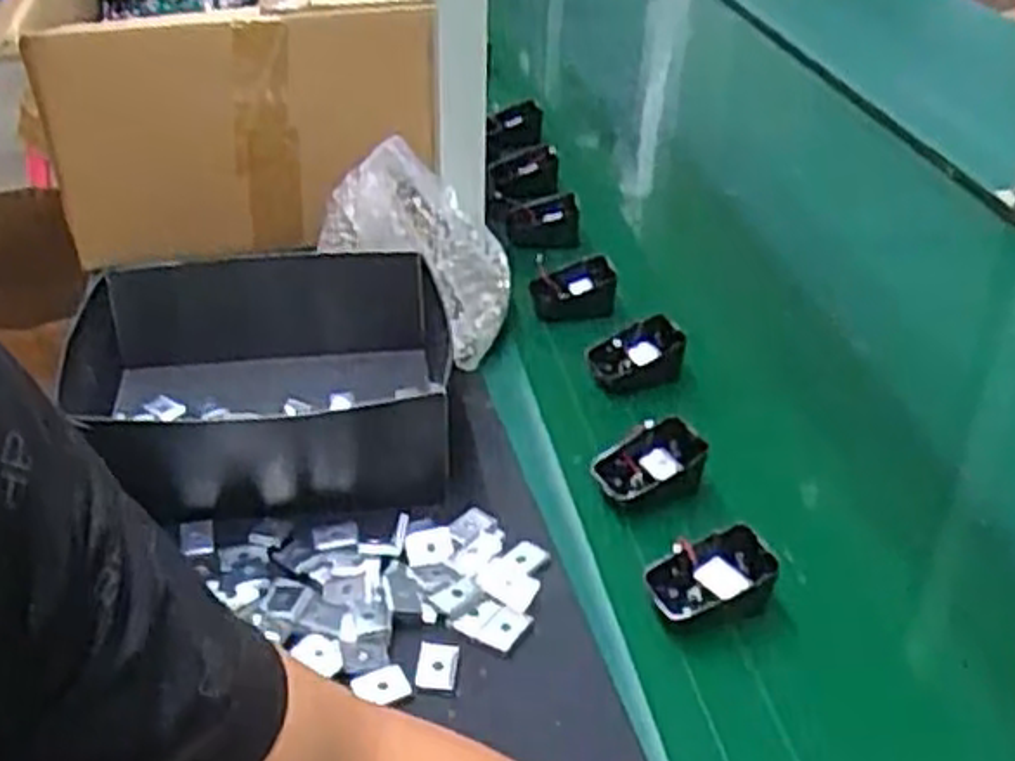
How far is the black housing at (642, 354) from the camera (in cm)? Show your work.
Edge pixels: (590, 374), (686, 337)
Physical span ≈ 7.7 cm
Span in pixels = sqrt((686 - 590)^2 + (374 - 337)^2) = 103 px
Focal length ≈ 1110 px
Distance from the camera = focal length * physical span / span in pixels = 1110 * 7.7 / 103 = 83.0 cm
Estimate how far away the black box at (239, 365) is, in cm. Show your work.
Edge pixels: (57, 398), (452, 370)
Physical span ≈ 26.9 cm
Span in pixels = sqrt((452 - 57)^2 + (398 - 370)^2) = 396 px
Distance from the camera = focal length * physical span / span in pixels = 1110 * 26.9 / 396 = 75.4 cm
